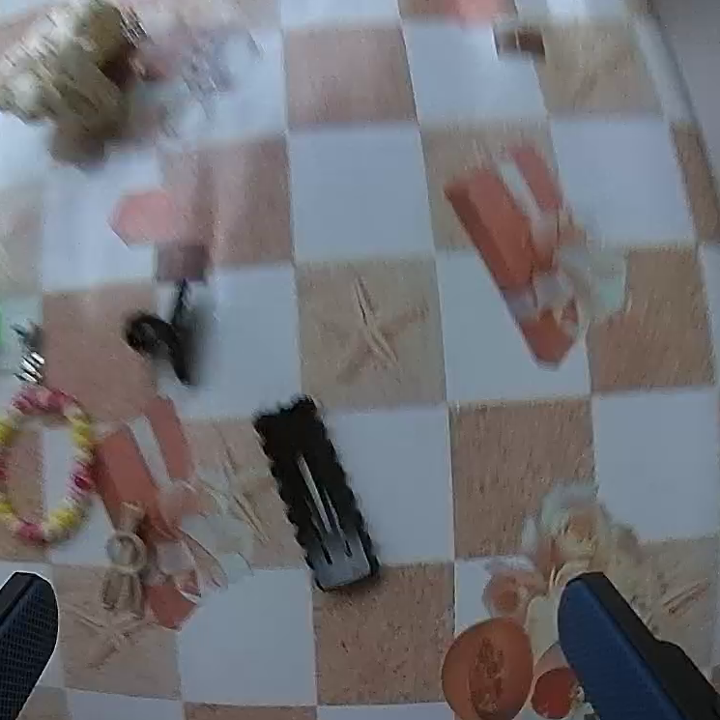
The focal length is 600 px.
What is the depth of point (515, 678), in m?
0.236
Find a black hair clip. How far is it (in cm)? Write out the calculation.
Position in the image: (319, 501)
Edge pixels: (281, 405), (354, 588)
Size in pixels = sqrt((354 - 281)^2 + (588 - 405)^2) = 197 px
Actual size ≈ 8.3 cm
Distance from the camera = focal length * actual size / size in pixels = 600 * 8.3 / 197 = 25.3 cm
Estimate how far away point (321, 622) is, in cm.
25.2
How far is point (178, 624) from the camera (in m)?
0.259
